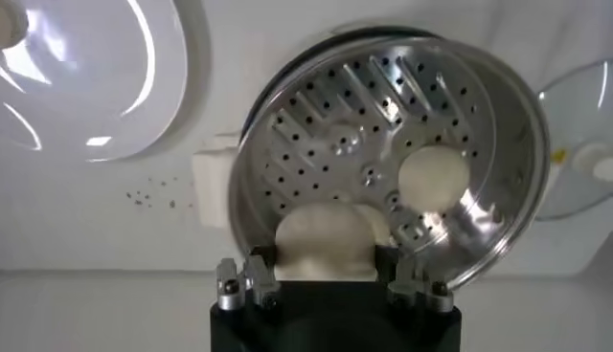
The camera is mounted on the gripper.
Tell me the distance from the viewpoint to the point at x=3, y=136. Use a full sentence. Answer: In camera coordinates, the point at x=3, y=136 has a depth of 0.448 meters.
Tell me the distance from the viewpoint to the point at x=40, y=73. Use a full sentence. Answer: In camera coordinates, the point at x=40, y=73 has a depth of 0.410 meters.
Tell me the distance from the viewpoint to the point at x=322, y=231. Use a full sentence. Answer: In camera coordinates, the point at x=322, y=231 has a depth of 0.226 meters.
Tell me the distance from the viewpoint to the point at x=116, y=73. Use a full sentence. Answer: In camera coordinates, the point at x=116, y=73 has a depth of 0.414 meters.
Tell me the distance from the viewpoint to the point at x=143, y=225. Use a full sentence. Answer: In camera coordinates, the point at x=143, y=225 has a depth of 0.549 meters.
Tell me the distance from the viewpoint to the point at x=243, y=137. Use a full sentence. Answer: In camera coordinates, the point at x=243, y=137 has a depth of 0.259 meters.
Let me know the depth of the point at x=5, y=138. Use a full sentence. Answer: The point at x=5, y=138 is at a depth of 0.450 meters.
